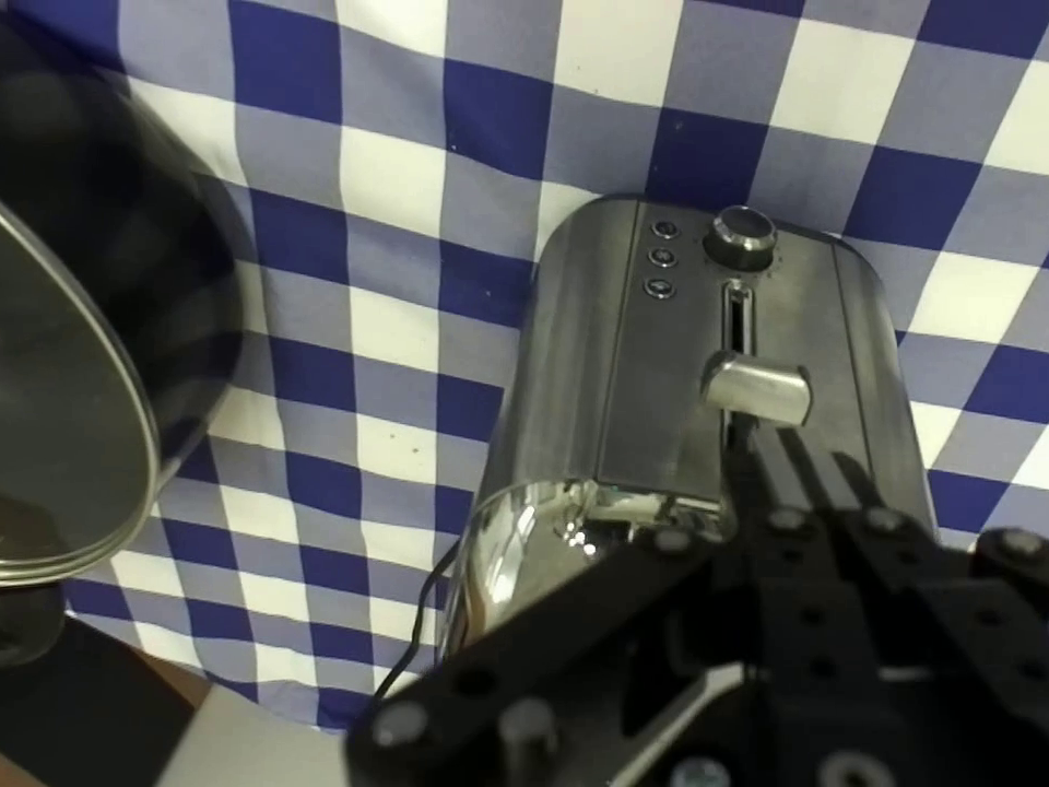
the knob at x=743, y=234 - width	26 millimeters.
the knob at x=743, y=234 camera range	291 millimeters.
